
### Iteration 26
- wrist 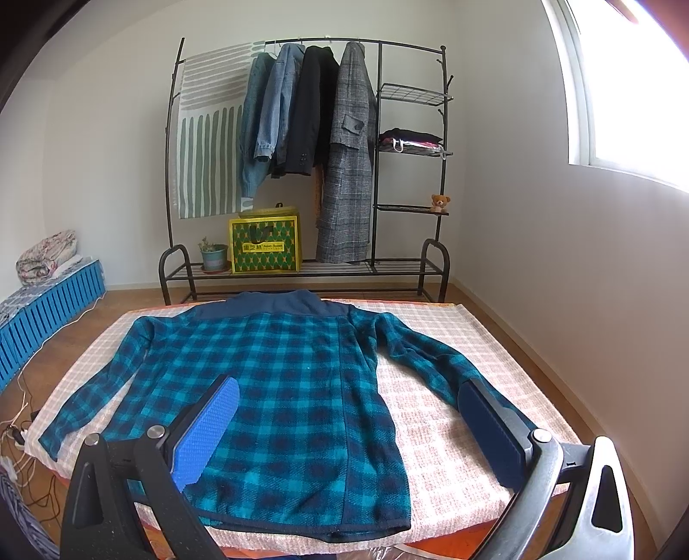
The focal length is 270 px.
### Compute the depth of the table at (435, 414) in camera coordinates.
Approximately 16.3 inches.

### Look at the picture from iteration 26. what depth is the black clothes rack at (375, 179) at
Approximately 46.7 inches.


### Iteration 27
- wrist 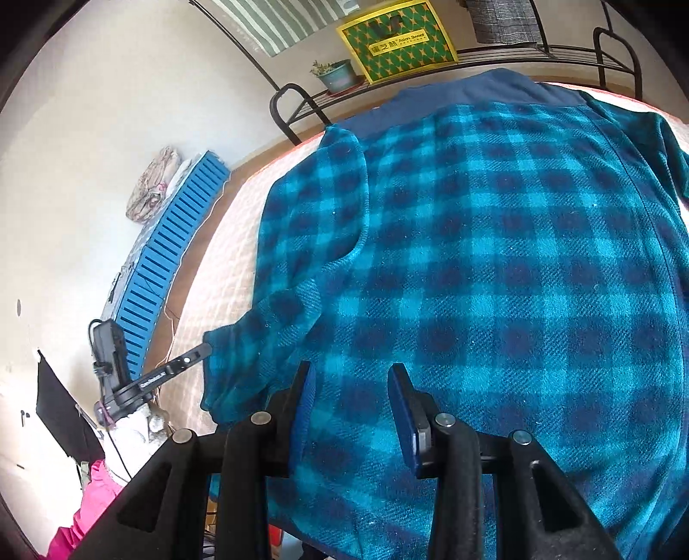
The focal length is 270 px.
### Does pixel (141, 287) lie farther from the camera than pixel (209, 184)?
Nope.


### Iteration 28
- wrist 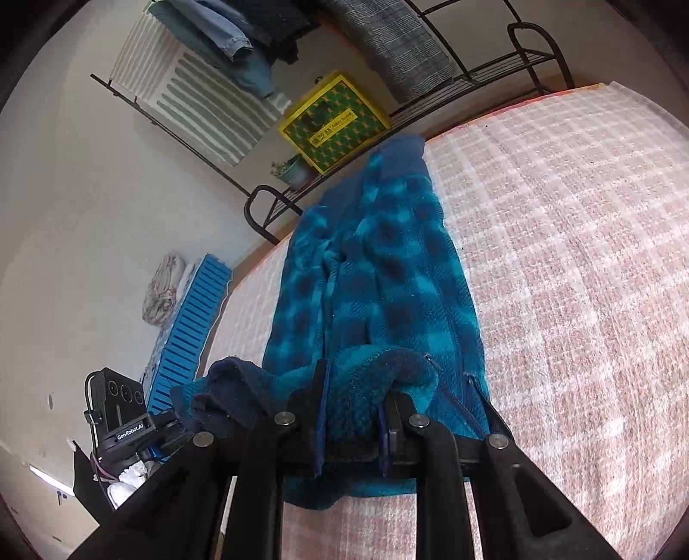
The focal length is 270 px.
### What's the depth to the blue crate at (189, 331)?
Approximately 68.4 inches.


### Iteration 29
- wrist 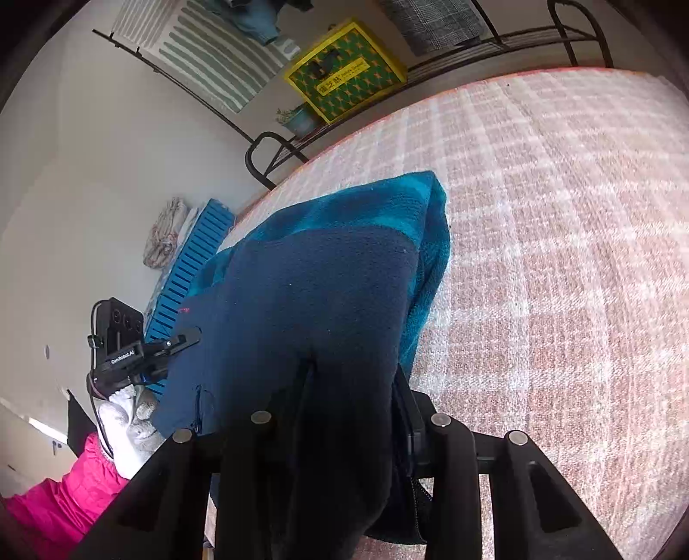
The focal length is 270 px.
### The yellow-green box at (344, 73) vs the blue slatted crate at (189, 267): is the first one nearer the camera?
Yep.

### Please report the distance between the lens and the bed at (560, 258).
Approximately 5.1 inches.

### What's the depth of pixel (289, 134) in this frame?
Approximately 47.0 inches.

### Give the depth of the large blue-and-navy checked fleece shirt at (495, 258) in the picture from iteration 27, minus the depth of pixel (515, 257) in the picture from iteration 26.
-40.4 inches.

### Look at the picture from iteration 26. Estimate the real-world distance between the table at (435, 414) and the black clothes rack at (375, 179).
Approximately 43.0 inches.

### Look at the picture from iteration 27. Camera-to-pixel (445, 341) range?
Approximately 6.8 inches.

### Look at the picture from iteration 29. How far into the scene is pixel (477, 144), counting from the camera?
Approximately 8.4 inches.

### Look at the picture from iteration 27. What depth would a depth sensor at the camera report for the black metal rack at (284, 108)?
Approximately 48.4 inches.

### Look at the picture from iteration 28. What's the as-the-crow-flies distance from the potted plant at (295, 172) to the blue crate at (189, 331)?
Approximately 57.1 inches.

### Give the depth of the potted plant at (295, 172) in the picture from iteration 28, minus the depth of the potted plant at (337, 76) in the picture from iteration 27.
10.7 inches.

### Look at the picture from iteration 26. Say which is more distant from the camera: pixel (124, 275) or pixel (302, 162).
Pixel (124, 275).

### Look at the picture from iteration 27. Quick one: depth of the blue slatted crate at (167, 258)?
Approximately 57.8 inches.

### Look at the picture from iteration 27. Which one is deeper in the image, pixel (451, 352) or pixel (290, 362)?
Pixel (290, 362).

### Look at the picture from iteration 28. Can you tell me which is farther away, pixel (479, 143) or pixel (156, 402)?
Pixel (156, 402).

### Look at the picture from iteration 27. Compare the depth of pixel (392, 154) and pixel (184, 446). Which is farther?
Pixel (392, 154).

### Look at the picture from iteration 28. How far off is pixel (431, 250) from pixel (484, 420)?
Approximately 5.9 inches.

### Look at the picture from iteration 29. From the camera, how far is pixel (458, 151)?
Approximately 8.9 inches.

